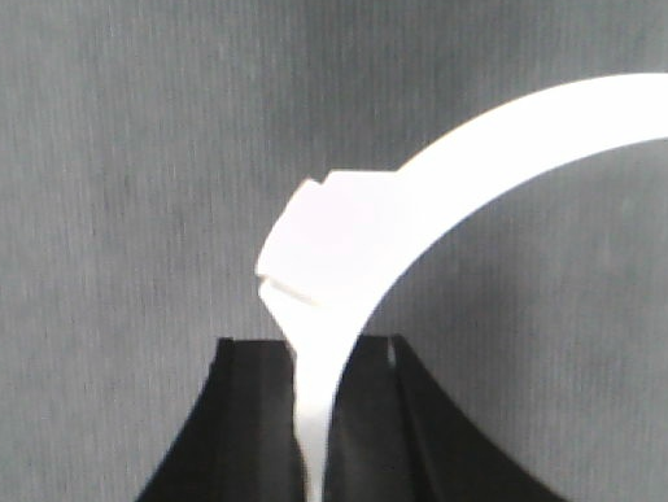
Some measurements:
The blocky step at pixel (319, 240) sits 3.9 inches from the camera.
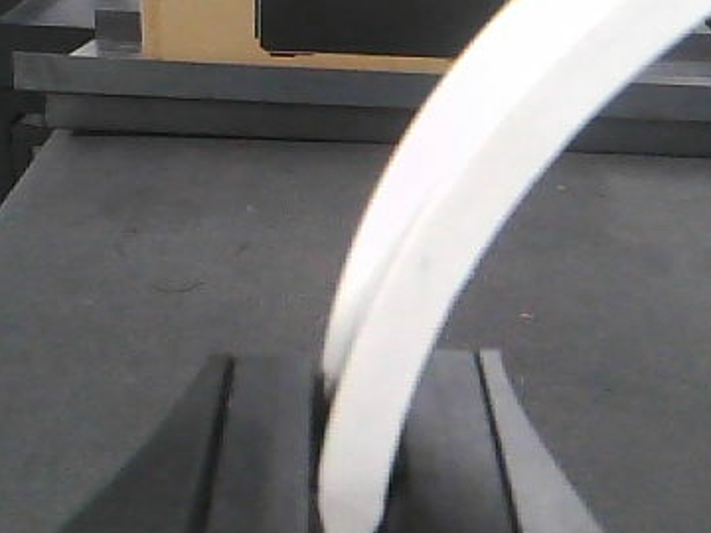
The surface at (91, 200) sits 33.1 inches from the camera.
